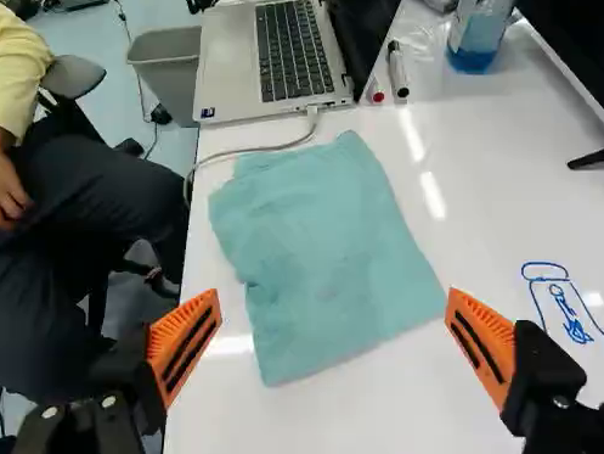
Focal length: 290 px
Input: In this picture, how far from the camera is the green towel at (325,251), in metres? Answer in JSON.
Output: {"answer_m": 0.27}
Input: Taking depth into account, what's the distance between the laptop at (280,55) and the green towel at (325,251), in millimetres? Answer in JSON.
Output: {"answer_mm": 356}
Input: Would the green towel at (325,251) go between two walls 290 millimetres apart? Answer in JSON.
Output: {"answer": true}
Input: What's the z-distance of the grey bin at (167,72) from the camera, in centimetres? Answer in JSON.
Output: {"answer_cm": 123}
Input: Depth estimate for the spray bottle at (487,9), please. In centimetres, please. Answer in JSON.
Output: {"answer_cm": 37}
